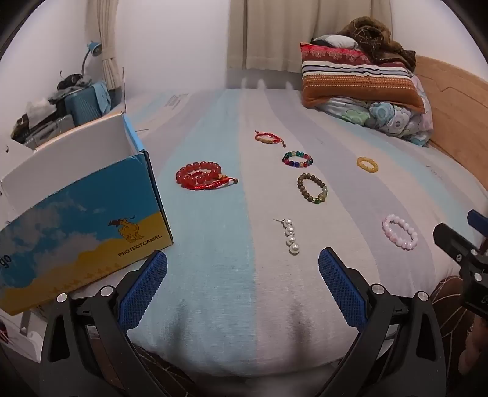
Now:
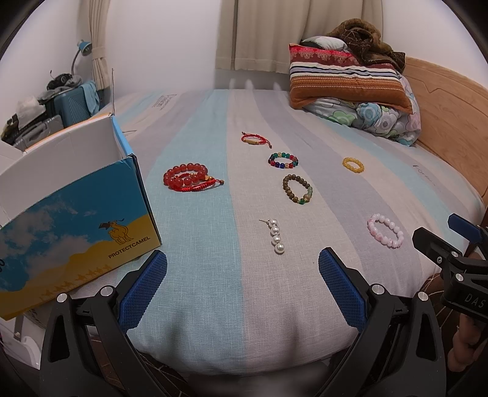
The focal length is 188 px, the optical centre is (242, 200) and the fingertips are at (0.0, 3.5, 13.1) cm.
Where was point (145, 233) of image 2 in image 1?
[157, 231]
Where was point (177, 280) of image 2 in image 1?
[189, 279]
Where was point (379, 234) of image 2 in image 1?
[394, 236]
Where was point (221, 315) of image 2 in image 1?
[232, 316]
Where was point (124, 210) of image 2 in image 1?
[135, 207]
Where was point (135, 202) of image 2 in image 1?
[147, 200]
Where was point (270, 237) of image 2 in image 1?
[285, 237]
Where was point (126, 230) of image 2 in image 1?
[137, 228]
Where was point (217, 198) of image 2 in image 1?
[231, 197]
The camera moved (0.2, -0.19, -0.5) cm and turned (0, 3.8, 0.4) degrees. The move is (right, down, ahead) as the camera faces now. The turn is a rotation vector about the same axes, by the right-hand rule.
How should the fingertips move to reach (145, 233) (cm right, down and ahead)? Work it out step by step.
Same point in image 1: (157, 231)
Lens distortion: too large to triangulate
Depth by eye ≈ 18.3 cm
Right of the camera ≈ -10.5 cm
Down from the camera ≈ 3.6 cm
Offset = (right, down, depth) - fingertips = (-10.5, 3.6, 18.3) - (0.0, 3.5, 13.1) = (-10.5, 0.1, 5.2) cm
If I closed now, would that point be between the fingertips? no
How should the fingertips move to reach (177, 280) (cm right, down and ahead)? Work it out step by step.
Same point in image 1: (189, 279)
Lens distortion: too large to triangulate
Depth by eye ≈ 17.8 cm
Right of the camera ≈ -6.8 cm
Down from the camera ≈ 8.4 cm
Offset = (right, down, depth) - fingertips = (-6.8, 8.4, 17.8) - (0.0, 3.5, 13.1) = (-6.8, 4.9, 4.7) cm
If I closed now, would that point be between the fingertips? no
